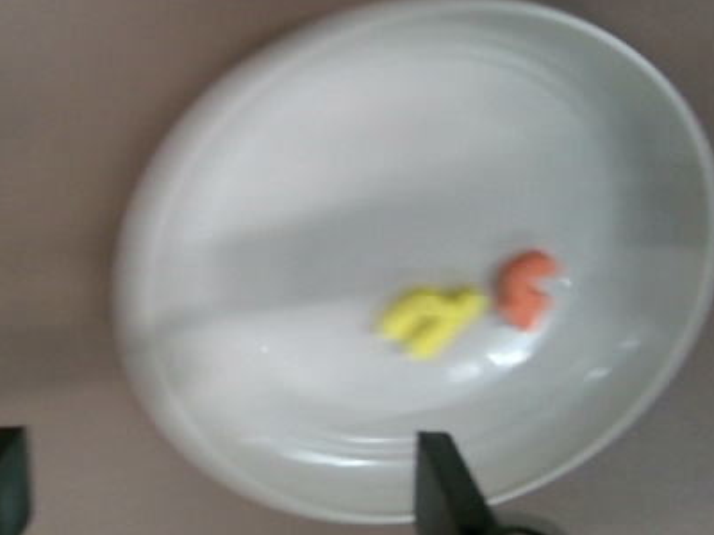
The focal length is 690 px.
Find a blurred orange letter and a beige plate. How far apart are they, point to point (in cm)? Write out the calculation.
Blurred orange letter: pixel (525, 288), depth ≈ 24.8 cm
Beige plate: pixel (234, 234), depth ≈ 23.7 cm
Gap across the image ≈ 10.6 cm
Depth gap = 24.8 − 23.7 = 1.1 cm
Total distance = √(gap across the image² + depth gap²) = √(10.6² + 1.1²) = 10.7 cm
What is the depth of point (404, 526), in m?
0.304
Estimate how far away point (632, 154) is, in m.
0.231
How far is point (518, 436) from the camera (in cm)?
27.3
